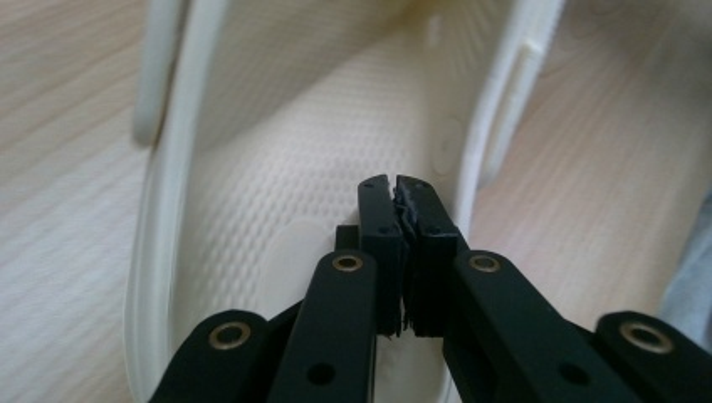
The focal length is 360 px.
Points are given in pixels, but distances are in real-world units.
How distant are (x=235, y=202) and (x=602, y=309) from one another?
0.175 m

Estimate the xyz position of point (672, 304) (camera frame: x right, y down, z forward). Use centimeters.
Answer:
(16.7, 5.5, 18.9)

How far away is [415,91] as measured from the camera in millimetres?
163

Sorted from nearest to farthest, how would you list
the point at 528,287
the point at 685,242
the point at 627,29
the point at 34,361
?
1. the point at 528,287
2. the point at 34,361
3. the point at 685,242
4. the point at 627,29

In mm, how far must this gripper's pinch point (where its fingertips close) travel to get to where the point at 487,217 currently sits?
72

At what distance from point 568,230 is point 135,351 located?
0.612 ft

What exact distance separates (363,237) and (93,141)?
0.104m

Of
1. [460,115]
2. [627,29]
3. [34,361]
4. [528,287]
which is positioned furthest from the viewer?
[627,29]

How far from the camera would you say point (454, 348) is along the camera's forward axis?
75mm

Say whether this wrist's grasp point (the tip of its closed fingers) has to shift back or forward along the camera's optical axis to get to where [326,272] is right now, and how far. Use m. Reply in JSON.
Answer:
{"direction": "back", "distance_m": 0.041}

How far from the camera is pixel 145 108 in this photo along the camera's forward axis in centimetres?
12.5

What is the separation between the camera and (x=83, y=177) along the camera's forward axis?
0.119 metres

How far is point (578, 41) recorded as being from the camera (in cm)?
21.5

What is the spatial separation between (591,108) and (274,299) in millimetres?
202

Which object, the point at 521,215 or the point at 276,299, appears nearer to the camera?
the point at 276,299

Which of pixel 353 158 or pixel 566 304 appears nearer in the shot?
pixel 353 158

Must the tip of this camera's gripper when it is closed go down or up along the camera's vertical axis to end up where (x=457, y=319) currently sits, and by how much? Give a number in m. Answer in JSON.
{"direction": "down", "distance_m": 0.018}

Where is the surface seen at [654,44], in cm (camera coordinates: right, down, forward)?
(19.8, -10.3, 23.8)

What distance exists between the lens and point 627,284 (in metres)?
0.182

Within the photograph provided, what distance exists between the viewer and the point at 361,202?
0.310 feet

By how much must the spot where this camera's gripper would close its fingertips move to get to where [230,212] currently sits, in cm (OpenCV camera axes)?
(-5.1, -0.3, 0.7)

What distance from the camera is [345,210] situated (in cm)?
13.3

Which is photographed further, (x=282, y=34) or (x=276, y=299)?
(x=282, y=34)

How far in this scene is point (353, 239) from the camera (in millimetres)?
92

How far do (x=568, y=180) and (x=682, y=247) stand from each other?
0.085m

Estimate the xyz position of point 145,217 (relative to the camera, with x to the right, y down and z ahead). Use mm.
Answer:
(-63, 5, 109)
